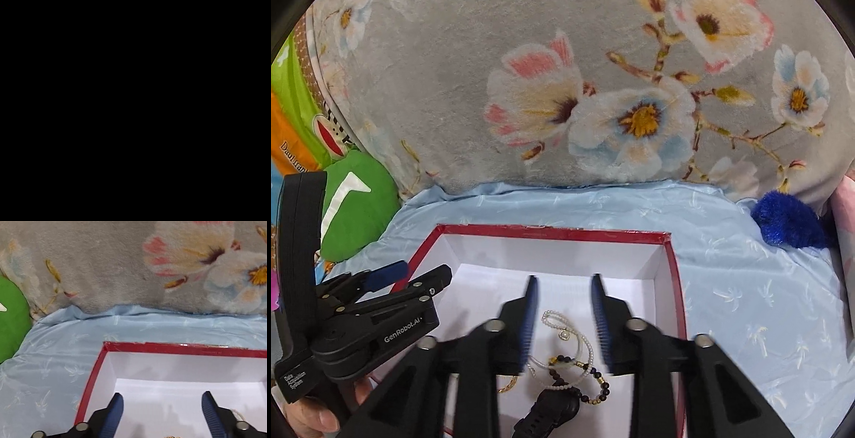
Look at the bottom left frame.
Operator: How far does the camera sit from the pale blue bed sheet located at (30, 380)? (in cm)
Robot: About 29.8 cm.
Operator: Tell me if the point at (114, 380) is farther away than the point at (179, 429). True or false?
Robot: True.
Operator: Any idea how far the pale blue bed sheet located at (30, 380) is from the point at (114, 380)? (in cm)
Robot: About 20.5 cm.
Operator: Work out whether the point at (62, 293) or the point at (74, 368) is the more distant one.
Robot: The point at (62, 293).
Operator: In three-dimensional space, how far apart are the point at (162, 404) and the point at (62, 293)? (in cm)
Robot: About 35.3 cm.
Operator: depth from camera for the point at (205, 429)
(in cm)
Robot: About 19.2 cm.
